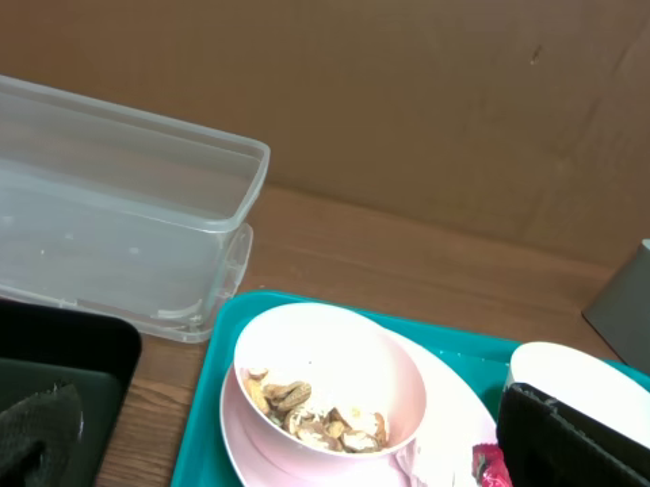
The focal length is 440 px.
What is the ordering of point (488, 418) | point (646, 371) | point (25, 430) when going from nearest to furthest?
point (25, 430)
point (488, 418)
point (646, 371)

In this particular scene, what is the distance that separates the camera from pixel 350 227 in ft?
1.866

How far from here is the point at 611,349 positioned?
19.44 inches

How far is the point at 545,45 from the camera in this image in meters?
0.539

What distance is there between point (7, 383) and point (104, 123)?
0.871 feet

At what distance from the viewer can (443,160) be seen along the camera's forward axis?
1.999 feet

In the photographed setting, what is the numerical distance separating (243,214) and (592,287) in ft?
1.723

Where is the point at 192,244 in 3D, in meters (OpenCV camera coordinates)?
(-0.086, 0.000, 0.281)

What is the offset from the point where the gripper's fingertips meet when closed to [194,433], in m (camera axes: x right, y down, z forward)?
(-0.067, 0.075, 0.151)

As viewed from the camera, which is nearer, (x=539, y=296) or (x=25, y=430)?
(x=25, y=430)

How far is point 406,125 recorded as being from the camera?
0.585 m

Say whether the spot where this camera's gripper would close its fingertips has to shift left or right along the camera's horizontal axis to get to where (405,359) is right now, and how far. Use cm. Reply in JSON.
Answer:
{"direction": "right", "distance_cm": 6.2}

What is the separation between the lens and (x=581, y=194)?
63.4cm

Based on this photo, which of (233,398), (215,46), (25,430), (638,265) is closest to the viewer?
(25,430)

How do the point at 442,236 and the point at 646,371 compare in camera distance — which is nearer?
the point at 646,371

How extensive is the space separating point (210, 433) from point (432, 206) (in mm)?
473

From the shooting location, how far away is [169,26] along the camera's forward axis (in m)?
0.523

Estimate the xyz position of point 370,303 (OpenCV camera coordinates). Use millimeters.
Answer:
(43, 59, 436)

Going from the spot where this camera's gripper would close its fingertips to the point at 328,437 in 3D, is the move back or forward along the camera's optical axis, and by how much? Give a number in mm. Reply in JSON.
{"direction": "forward", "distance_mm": 154}

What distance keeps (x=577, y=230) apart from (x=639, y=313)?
207mm

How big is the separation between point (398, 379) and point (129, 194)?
339 mm

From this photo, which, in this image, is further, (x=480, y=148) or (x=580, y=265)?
(x=580, y=265)

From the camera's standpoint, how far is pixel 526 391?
0.090m

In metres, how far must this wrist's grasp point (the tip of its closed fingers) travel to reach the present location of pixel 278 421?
0.171

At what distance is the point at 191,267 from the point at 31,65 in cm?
45.8

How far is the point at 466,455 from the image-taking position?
26.0 centimetres

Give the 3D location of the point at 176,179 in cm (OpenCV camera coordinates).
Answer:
(-15.3, -6.6, 44.4)
